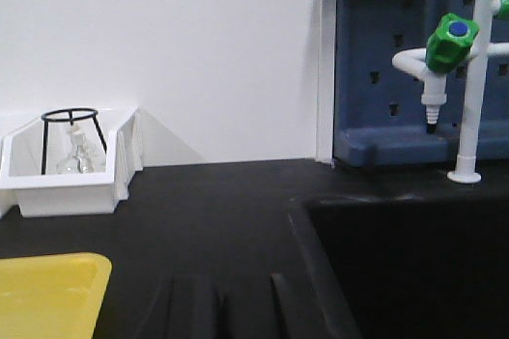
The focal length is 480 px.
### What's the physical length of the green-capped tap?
7.2 centimeters

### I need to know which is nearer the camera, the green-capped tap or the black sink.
The green-capped tap

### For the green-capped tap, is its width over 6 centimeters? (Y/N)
N

